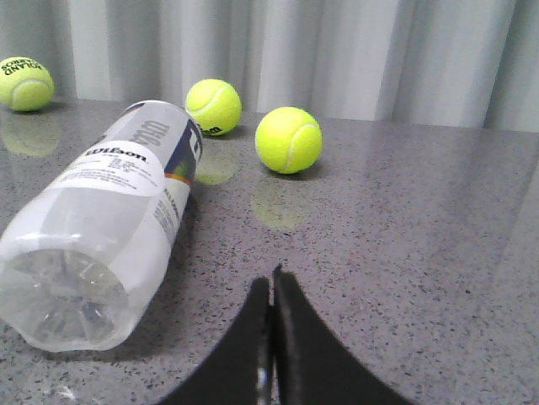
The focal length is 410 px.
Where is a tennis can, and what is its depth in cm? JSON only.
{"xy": [110, 219], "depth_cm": 19.1}
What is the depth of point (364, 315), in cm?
24.0
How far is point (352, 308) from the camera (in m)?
0.245
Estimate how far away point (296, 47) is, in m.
0.611
